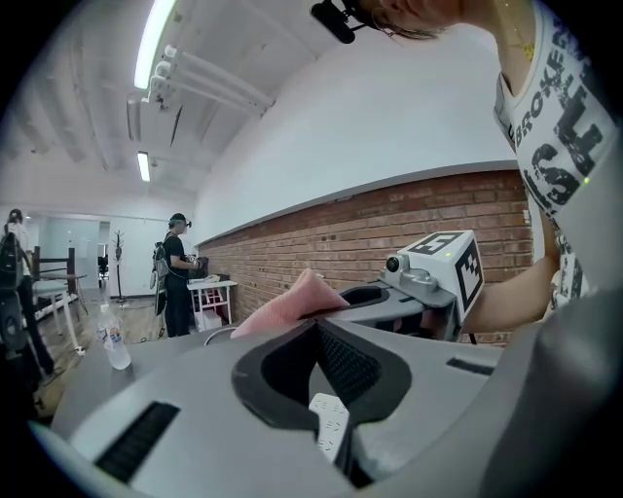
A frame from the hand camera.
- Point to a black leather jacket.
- I can't spot any black leather jacket.
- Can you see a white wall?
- yep
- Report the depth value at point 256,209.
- 128.6 centimetres
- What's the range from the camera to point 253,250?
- 156.5 centimetres
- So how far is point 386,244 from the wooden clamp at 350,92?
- No wooden clamp in view, so I can't say.
